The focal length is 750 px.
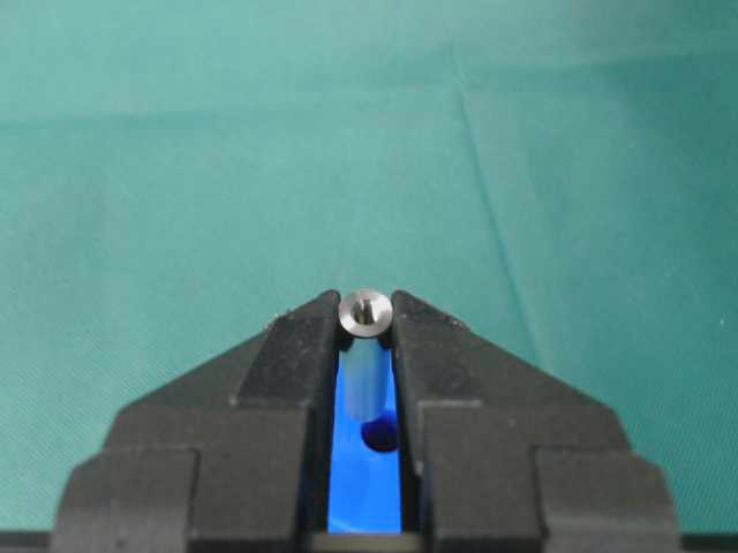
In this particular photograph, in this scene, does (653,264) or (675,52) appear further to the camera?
(675,52)

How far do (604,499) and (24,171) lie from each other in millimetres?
297

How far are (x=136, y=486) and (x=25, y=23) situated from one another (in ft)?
1.134

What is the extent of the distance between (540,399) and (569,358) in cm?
18.5

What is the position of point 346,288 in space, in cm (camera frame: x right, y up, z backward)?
(-0.7, 0.0, -28.8)

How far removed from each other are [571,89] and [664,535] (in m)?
0.301

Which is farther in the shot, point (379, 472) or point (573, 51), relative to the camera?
point (573, 51)

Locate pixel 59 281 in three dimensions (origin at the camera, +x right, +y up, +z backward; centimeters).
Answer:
(-11.7, 0.2, -28.6)

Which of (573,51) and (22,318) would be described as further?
(573,51)

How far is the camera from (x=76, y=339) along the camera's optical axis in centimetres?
27.4

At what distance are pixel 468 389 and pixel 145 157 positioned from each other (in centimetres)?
25.3

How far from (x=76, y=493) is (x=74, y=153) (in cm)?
27.0

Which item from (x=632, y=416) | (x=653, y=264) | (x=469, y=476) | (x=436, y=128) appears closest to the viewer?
(x=469, y=476)

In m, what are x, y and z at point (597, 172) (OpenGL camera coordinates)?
(0.100, 0.049, -0.321)

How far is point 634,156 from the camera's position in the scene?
0.326m

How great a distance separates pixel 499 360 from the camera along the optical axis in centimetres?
11.2

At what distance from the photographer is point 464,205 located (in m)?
0.310

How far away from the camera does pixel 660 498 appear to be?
0.260 feet

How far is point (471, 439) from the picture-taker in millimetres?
88

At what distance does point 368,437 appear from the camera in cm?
21.3

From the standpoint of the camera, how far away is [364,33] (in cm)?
36.2

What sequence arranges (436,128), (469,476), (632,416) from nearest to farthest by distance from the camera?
(469,476) < (632,416) < (436,128)

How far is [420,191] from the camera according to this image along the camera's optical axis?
313 mm
